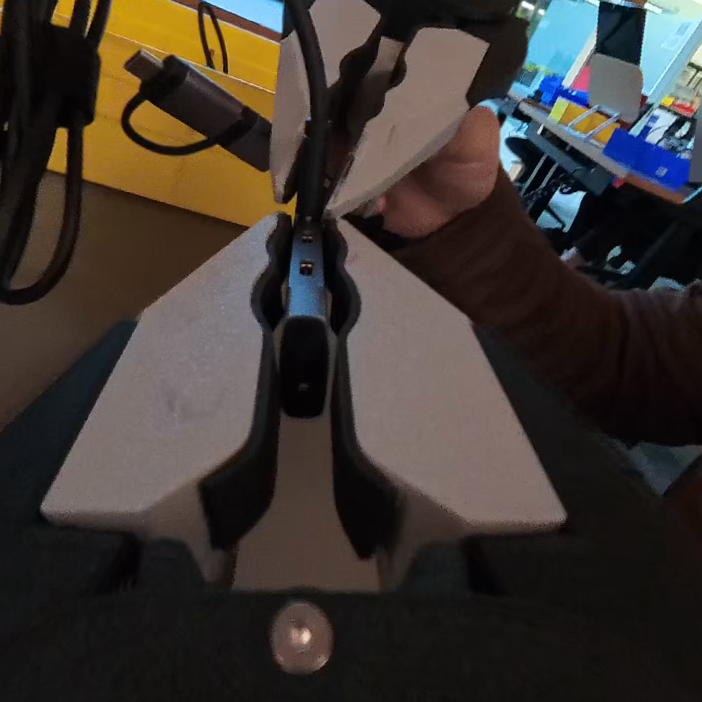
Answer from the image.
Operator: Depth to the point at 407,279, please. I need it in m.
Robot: 0.106 m.
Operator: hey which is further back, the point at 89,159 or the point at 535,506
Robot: The point at 89,159.
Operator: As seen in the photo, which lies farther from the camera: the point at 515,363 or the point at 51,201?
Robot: The point at 51,201.
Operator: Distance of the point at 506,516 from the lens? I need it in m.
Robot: 0.070 m.
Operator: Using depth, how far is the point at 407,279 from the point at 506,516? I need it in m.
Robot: 0.050 m.
